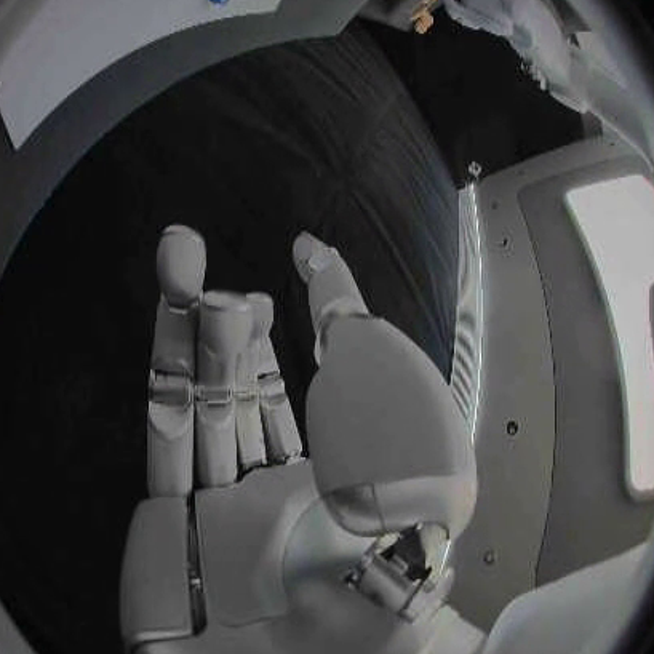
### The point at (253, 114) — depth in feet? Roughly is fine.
2

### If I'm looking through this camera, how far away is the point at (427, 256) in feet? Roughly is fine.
5

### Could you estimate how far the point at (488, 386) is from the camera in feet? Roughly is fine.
5

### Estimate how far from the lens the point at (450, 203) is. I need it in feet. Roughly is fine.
7

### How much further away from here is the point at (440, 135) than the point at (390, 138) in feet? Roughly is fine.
3

